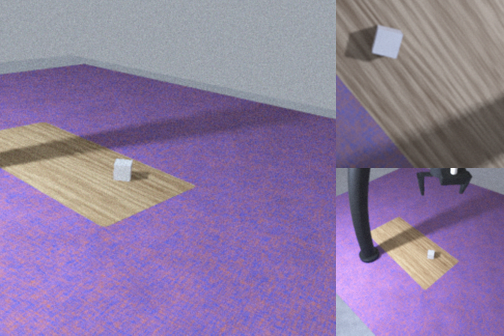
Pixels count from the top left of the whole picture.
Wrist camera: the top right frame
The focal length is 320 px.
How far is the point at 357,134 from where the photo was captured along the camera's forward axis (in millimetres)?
424

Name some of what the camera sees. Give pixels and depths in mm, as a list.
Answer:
- block (386,42): 361 mm

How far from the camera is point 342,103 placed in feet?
1.335

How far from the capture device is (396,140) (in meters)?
0.434

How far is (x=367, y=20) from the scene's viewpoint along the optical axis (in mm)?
377

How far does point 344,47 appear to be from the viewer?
384 millimetres

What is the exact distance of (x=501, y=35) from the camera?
1.339 ft

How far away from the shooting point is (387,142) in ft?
1.424

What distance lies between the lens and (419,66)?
1.331 ft
